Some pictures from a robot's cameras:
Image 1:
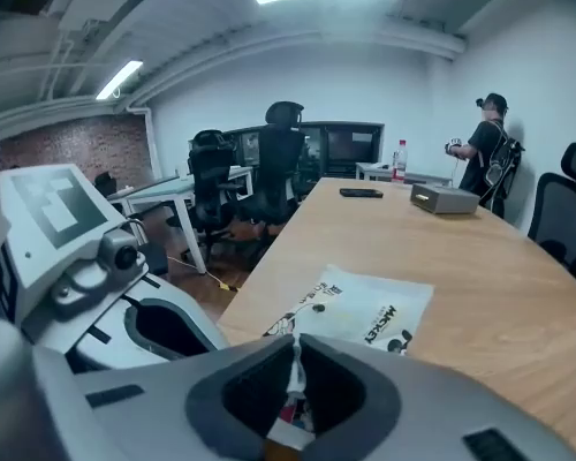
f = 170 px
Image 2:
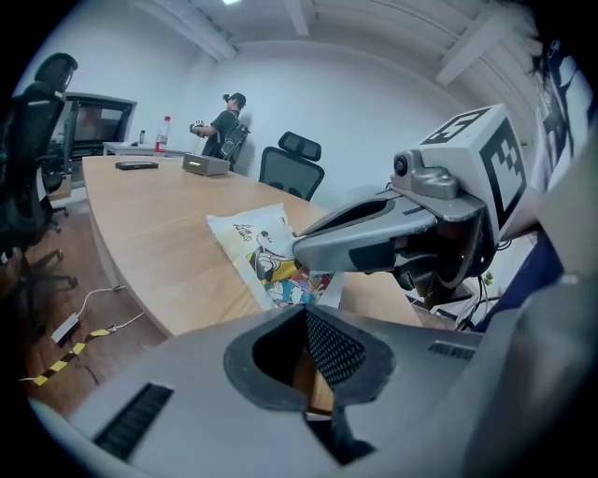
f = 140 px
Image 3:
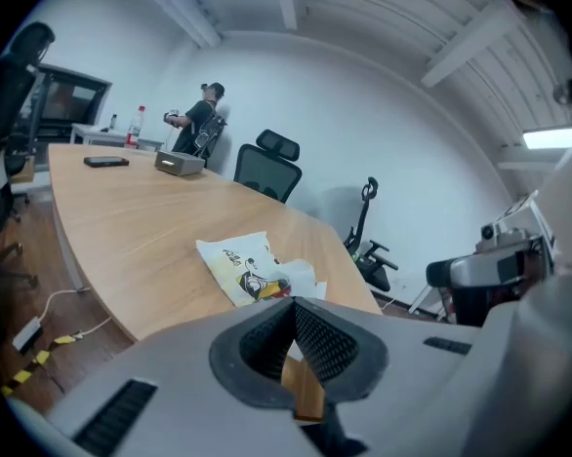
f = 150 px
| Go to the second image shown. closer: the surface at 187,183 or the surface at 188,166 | the surface at 187,183 |
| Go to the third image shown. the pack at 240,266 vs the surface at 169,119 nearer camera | the pack at 240,266 |
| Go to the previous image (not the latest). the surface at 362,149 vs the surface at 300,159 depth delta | 21 centimetres |
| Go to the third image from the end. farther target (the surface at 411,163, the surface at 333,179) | the surface at 411,163 |
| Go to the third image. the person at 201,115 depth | 114 centimetres |
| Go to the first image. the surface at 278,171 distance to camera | 120 centimetres |
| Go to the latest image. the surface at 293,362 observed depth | 12 centimetres |
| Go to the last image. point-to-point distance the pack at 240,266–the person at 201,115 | 172 centimetres |
